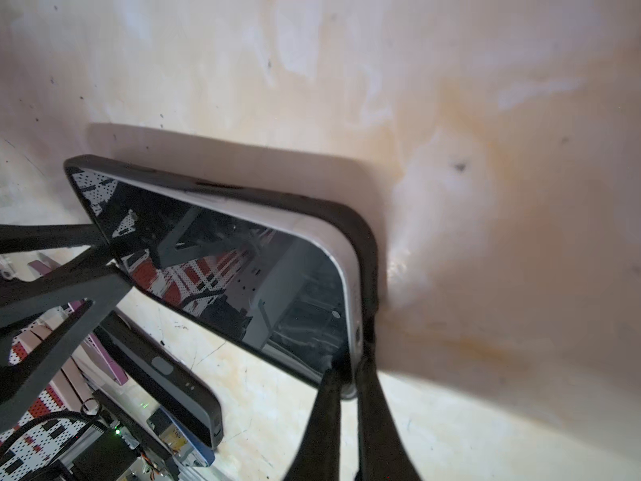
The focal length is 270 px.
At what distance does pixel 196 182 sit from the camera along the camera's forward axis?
0.291ft

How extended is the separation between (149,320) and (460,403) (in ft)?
0.653

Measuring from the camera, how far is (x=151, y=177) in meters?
0.097

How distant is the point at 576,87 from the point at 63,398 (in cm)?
71.4

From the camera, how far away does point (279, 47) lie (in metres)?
0.059

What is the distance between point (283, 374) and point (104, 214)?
0.103 m

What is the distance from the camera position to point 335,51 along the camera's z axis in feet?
0.171

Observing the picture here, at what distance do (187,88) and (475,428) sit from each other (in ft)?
0.409

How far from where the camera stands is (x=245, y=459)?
24.0 cm

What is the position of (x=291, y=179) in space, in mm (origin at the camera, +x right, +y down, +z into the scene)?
(-7, -15, 70)

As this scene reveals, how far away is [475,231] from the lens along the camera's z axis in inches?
2.00

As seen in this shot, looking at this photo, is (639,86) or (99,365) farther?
(99,365)

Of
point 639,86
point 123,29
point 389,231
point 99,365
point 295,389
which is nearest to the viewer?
point 639,86

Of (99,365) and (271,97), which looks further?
(99,365)

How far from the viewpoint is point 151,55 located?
0.268 ft

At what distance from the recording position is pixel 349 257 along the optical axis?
0.215 ft

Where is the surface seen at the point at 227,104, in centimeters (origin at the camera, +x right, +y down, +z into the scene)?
(-2.4, -3.4, 7.4)
